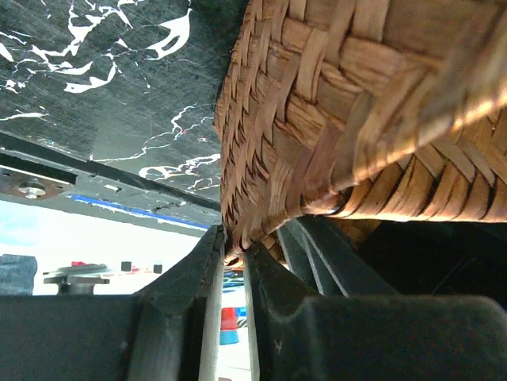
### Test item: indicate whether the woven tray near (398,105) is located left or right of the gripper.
I'm going with right.

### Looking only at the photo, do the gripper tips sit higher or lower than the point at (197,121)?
In the photo, the gripper tips appear lower than the point at (197,121).

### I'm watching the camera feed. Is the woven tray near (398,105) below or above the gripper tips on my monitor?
The woven tray near (398,105) appears above the gripper tips in the picture.

